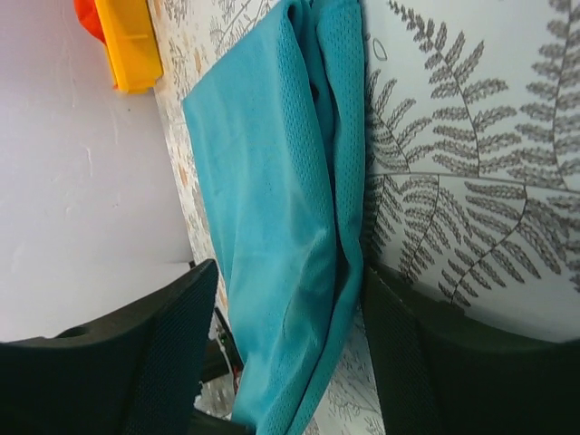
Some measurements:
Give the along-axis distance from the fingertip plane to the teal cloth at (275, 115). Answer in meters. Roughly 0.04 m.
